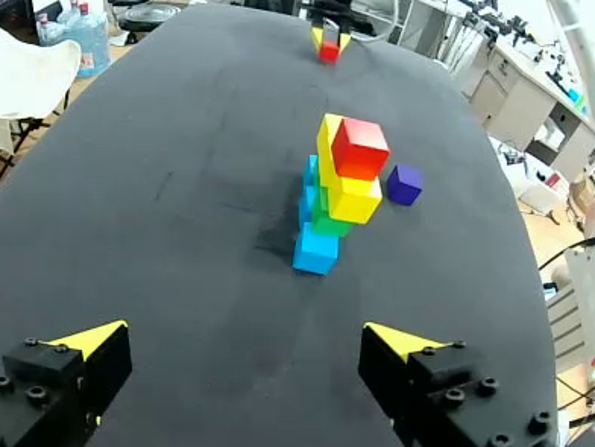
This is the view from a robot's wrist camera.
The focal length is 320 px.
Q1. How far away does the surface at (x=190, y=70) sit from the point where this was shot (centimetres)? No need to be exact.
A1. 43 centimetres.

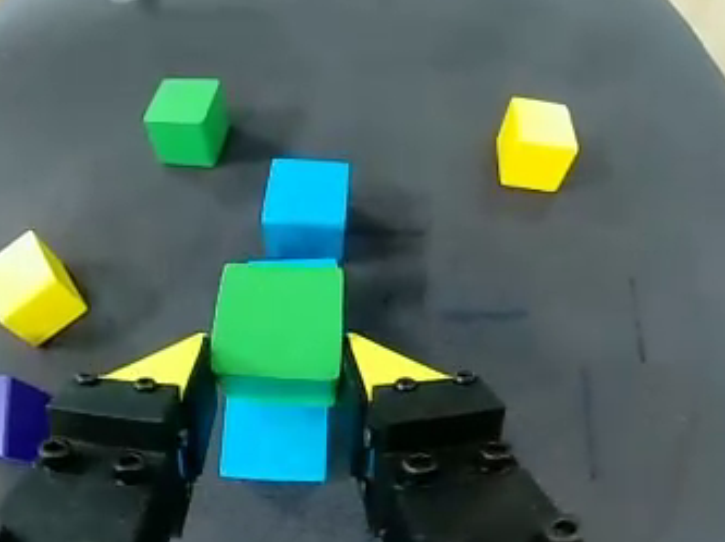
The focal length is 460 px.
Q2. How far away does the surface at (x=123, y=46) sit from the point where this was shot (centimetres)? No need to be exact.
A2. 25 centimetres.

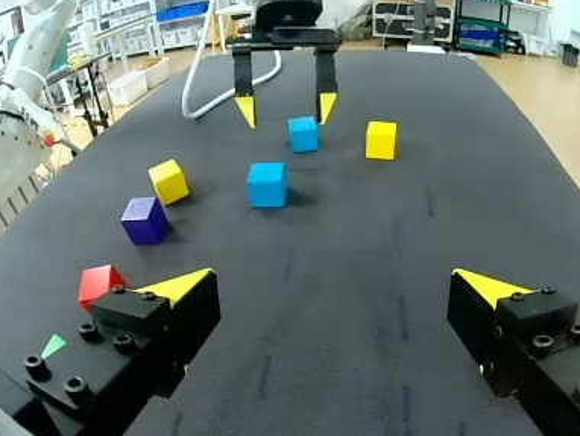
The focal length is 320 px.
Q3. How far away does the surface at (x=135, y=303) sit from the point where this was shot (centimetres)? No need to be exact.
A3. 8 centimetres.

